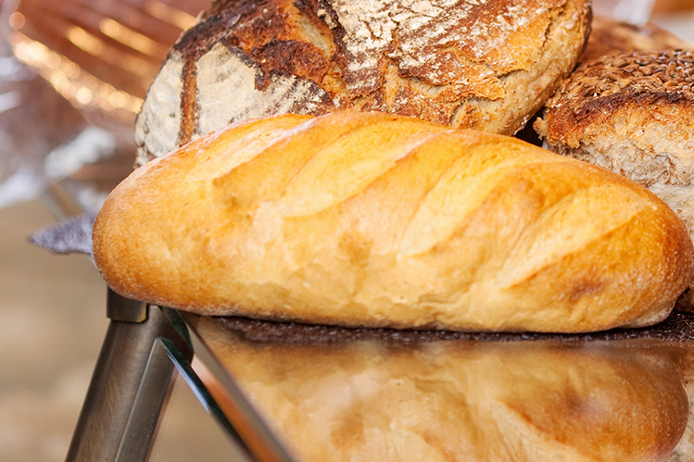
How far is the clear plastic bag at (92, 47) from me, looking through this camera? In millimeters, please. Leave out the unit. 1285
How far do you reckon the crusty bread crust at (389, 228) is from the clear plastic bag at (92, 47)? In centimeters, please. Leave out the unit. 36.9
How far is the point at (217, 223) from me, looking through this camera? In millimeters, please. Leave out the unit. 981
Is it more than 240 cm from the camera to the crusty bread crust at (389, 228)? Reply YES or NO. NO
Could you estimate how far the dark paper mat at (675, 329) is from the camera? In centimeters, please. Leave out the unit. 103.9
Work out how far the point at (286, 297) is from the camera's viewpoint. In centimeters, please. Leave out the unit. 98.5
